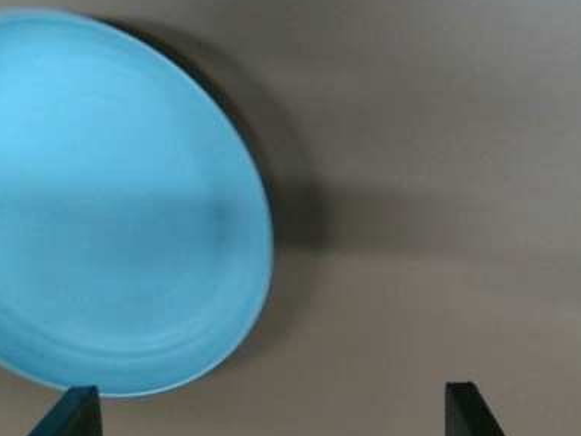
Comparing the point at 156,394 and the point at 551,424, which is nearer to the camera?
the point at 551,424

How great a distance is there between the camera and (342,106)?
0.27m

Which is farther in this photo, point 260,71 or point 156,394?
point 156,394

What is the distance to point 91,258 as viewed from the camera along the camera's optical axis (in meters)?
0.32

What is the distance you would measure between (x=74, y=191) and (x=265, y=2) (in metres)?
0.14

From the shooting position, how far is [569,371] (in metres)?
0.30

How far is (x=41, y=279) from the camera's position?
13.00 inches

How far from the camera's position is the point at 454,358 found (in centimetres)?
30.9

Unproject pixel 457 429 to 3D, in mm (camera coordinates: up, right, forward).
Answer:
(-48, 38, 135)

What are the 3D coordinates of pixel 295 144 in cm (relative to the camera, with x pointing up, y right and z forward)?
(3.5, 0.3, 27.8)

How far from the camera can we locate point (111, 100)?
281 mm

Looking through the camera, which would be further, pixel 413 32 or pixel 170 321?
pixel 170 321

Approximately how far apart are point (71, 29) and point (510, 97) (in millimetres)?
201

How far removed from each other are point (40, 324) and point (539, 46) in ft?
0.98

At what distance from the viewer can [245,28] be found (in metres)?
0.26

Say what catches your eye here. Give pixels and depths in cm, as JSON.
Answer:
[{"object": "blue plate", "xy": [68, 199], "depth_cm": 30.8}]

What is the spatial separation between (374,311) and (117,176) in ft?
0.49

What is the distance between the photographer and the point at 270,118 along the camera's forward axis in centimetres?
27.5
